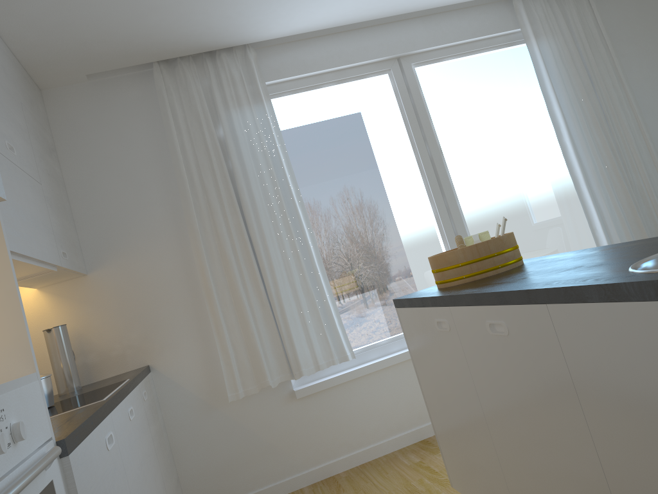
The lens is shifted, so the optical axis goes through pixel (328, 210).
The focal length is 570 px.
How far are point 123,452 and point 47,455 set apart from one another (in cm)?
85

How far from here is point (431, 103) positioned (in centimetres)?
406

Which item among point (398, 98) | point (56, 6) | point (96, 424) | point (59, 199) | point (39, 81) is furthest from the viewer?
point (398, 98)

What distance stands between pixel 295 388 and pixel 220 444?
0.53 m

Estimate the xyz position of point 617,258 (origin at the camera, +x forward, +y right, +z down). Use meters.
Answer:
(1.56, 0.79, 0.13)

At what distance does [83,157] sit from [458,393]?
255 cm

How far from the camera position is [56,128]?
341cm

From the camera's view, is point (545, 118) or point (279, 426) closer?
point (279, 426)

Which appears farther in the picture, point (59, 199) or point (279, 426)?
point (279, 426)

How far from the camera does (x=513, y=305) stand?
1.58 meters

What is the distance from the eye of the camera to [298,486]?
333 centimetres

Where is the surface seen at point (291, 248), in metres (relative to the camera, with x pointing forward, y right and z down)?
(3.48, -0.23, 0.23)

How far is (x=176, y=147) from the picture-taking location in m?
3.46

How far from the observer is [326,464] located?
339 centimetres

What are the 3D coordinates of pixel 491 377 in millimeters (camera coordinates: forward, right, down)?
(1832, 525, 535)

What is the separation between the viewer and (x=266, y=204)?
11.5ft

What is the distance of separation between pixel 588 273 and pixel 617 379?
0.94 ft

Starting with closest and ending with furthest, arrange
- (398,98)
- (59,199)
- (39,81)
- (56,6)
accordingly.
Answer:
(56,6) < (59,199) < (39,81) < (398,98)

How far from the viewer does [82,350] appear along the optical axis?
3231 mm

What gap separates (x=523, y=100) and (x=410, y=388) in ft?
7.34

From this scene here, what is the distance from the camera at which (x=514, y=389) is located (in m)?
1.71

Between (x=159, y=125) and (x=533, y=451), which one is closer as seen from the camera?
(x=533, y=451)

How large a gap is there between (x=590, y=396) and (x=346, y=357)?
7.12 feet
